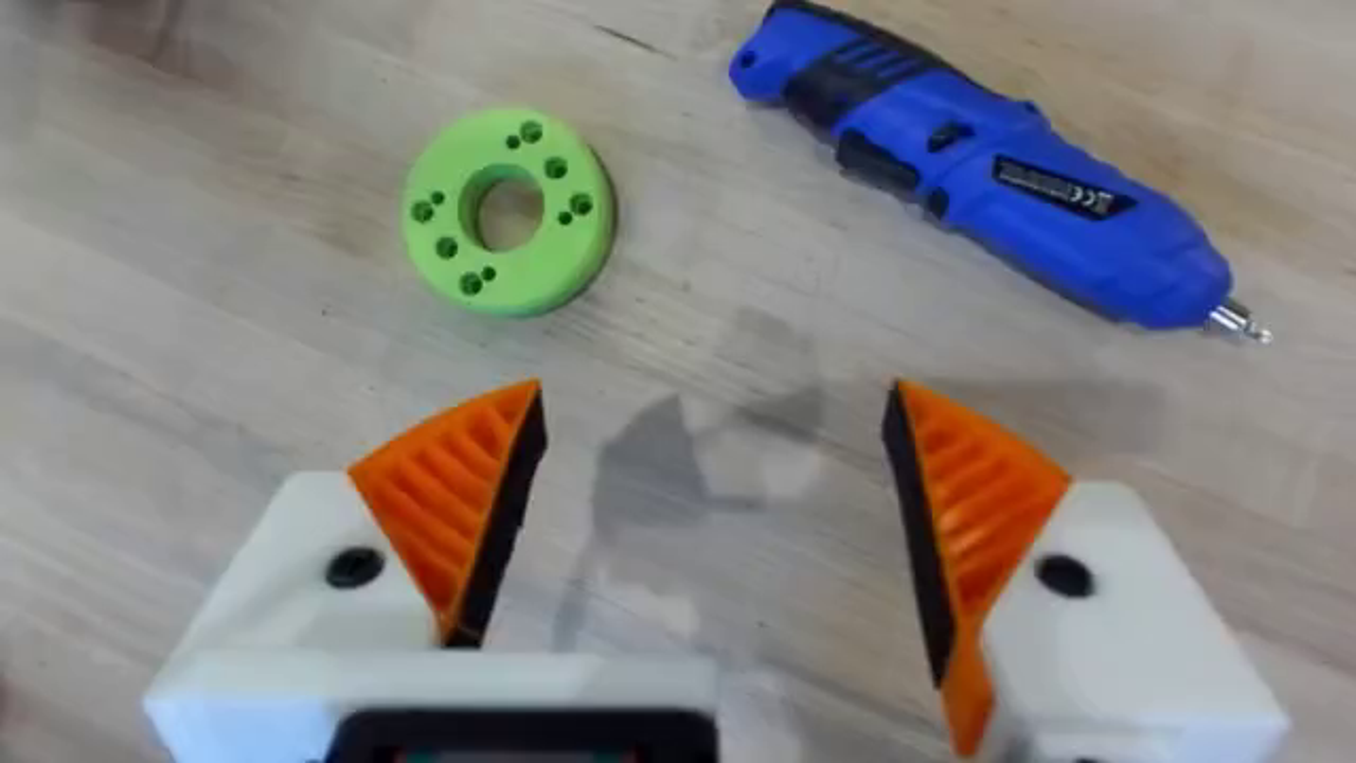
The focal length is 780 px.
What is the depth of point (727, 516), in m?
0.331
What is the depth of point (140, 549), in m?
0.359
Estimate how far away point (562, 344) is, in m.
0.343
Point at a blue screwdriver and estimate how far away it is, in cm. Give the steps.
Position in the image: (986, 164)
Edges: (975, 242), (1045, 119)
Span in the image = √((1045 - 975)² + (242 - 119)²) = 142 px
Physical span ≈ 4.9 cm
Depth = focal length · physical span / span in the image = 780 · 4.9 / 142 = 26.9 cm
